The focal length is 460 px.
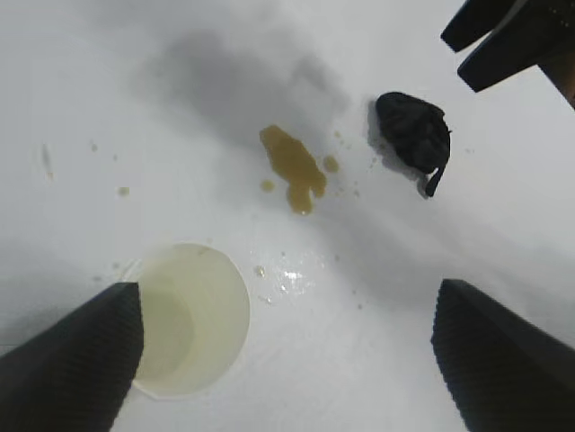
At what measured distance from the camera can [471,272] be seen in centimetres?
45.3

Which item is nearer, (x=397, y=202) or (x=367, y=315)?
(x=367, y=315)

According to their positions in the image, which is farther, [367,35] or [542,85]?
[542,85]

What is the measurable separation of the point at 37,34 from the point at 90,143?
90 mm

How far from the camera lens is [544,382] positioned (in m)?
0.076

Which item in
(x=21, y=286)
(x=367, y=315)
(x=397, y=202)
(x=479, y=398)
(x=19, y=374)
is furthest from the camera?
(x=397, y=202)

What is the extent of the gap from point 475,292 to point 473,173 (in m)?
0.438

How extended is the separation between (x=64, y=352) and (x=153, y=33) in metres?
0.348

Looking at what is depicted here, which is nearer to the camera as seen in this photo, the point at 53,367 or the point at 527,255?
the point at 53,367

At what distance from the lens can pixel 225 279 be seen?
10.54 inches

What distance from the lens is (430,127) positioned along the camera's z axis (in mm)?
433

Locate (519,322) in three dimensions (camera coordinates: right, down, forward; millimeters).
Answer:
(46, 24, 93)

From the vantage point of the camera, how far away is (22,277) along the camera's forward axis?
27.0 cm

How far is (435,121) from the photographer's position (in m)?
0.435

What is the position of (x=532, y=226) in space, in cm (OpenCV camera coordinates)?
(27.4, 2.8, 53.0)

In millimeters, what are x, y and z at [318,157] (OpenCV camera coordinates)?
(24, -39, 415)

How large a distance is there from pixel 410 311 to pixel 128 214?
24.5 centimetres

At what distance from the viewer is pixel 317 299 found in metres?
0.359

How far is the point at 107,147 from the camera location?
32.5 cm

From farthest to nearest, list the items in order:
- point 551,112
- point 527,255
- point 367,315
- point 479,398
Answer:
point 551,112 > point 527,255 > point 367,315 > point 479,398

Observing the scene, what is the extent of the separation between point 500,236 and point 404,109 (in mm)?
179

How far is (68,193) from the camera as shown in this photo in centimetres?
30.0

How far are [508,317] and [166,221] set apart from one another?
0.263 m
